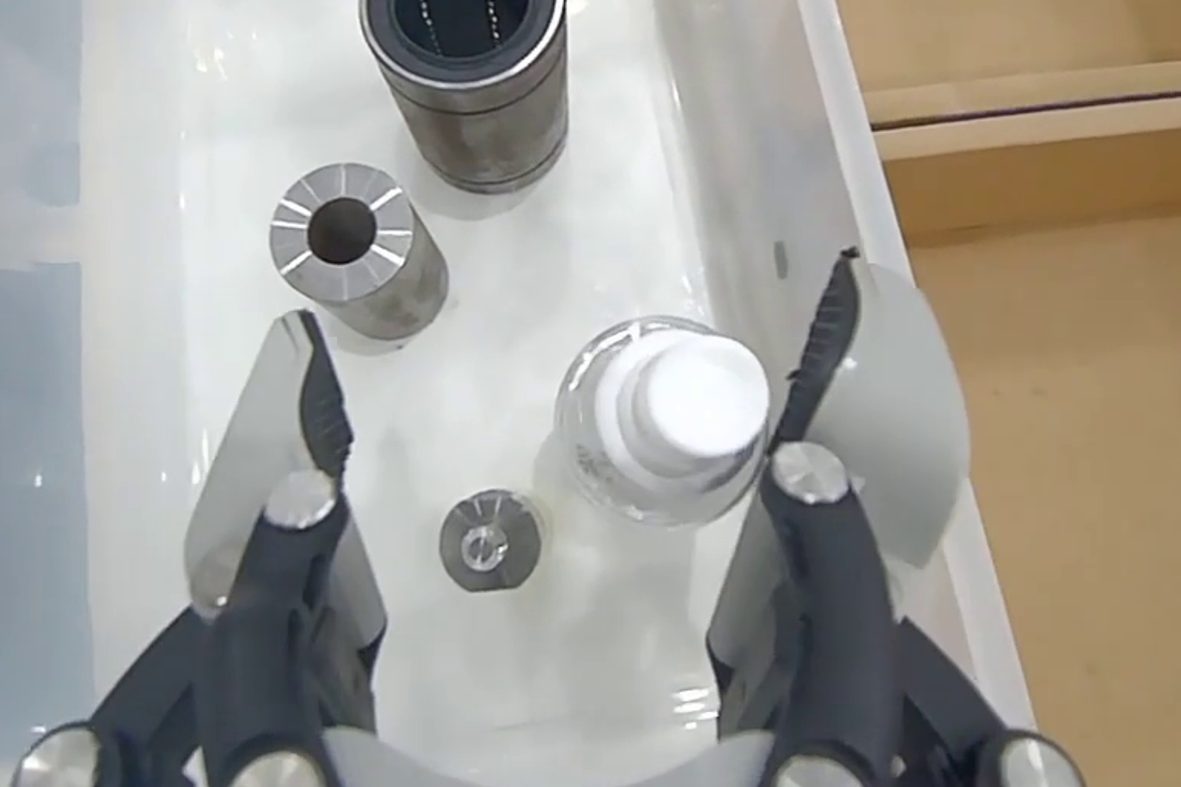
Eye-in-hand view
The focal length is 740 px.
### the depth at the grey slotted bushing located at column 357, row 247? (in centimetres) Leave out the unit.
19.9

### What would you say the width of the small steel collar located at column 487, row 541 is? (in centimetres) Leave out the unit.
2.4

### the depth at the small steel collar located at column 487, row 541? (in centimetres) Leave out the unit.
17.2

